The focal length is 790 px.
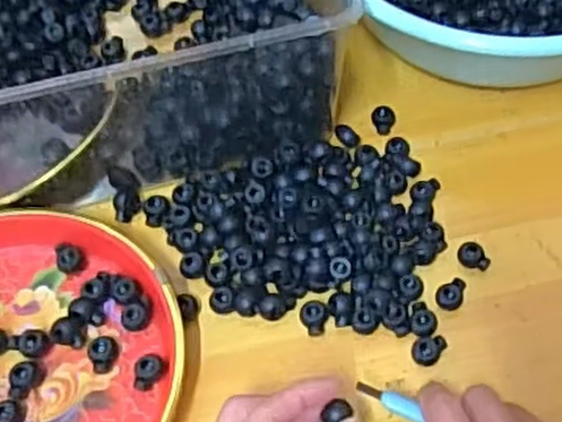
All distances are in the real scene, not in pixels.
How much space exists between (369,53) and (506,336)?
9.58 inches

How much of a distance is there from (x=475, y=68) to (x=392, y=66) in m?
0.065

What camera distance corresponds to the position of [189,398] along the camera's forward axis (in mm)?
490

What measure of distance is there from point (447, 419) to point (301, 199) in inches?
7.15

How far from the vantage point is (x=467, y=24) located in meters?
0.574

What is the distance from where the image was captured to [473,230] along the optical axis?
51.9 centimetres

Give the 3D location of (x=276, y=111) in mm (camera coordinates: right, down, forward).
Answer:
(0, -67, 532)

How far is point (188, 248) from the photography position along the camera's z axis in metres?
0.531

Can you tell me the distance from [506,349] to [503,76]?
0.672 ft

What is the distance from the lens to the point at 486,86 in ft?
1.860

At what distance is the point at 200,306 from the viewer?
517mm

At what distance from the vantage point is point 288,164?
1.789 feet

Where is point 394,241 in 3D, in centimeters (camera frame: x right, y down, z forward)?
(7.6, 2.0, 51.1)

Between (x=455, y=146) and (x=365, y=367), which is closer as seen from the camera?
(x=365, y=367)

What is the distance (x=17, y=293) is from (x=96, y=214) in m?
0.069

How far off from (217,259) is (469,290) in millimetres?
166

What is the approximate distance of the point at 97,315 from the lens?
51.4 cm

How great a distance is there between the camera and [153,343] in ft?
1.669

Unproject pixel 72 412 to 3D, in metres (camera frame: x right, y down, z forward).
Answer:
(-0.120, 0.119, 0.492)

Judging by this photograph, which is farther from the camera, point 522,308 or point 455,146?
point 455,146

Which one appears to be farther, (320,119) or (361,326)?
(320,119)
